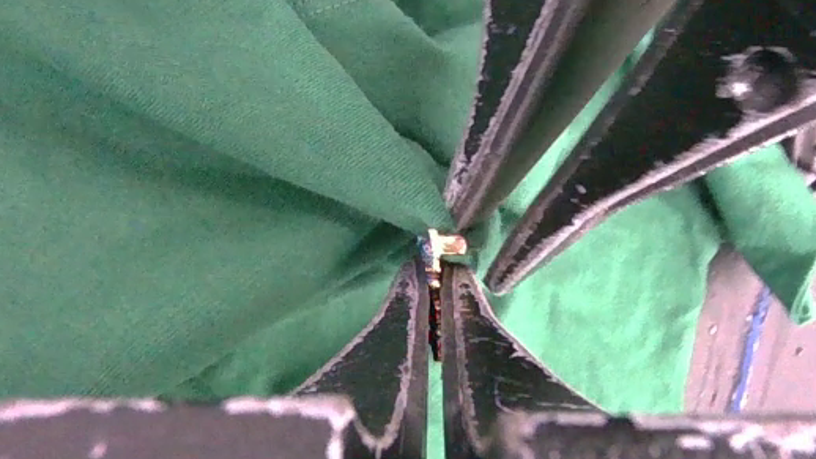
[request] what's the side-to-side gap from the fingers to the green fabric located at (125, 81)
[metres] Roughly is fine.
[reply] Roughly 0.06 m left.
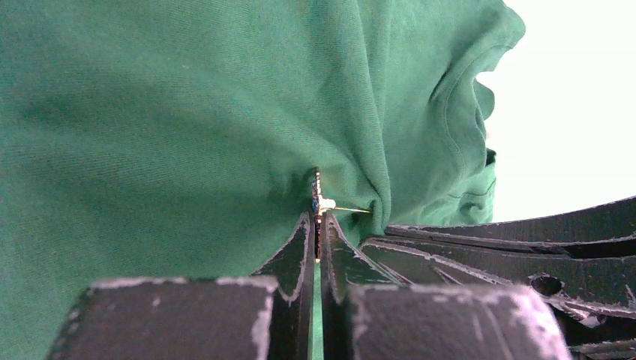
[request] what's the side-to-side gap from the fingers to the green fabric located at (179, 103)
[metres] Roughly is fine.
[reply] Roughly 0.05 m left.
